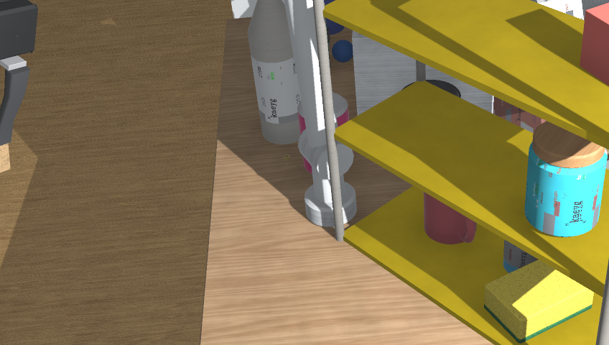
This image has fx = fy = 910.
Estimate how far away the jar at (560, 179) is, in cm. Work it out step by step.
Actual size ≈ 7.5 cm
Edges: (527, 175), (602, 185)
Size in the image = √((602 − 527)² + (185 − 175)²) = 76 px
Depth = focal length × actual size / size in the image = 910 × 7.5 / 76 = 89.8 cm
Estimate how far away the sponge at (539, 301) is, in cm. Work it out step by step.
Actual size ≈ 8.0 cm
Edges: (522, 266), (552, 327)
Size in the image = √((552 − 522)² + (327 − 266)²) = 68 px
Depth = focal length × actual size / size in the image = 910 × 8.0 / 68 = 107.1 cm
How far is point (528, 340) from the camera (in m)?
1.065
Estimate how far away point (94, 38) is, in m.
3.465
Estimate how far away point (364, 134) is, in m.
1.128
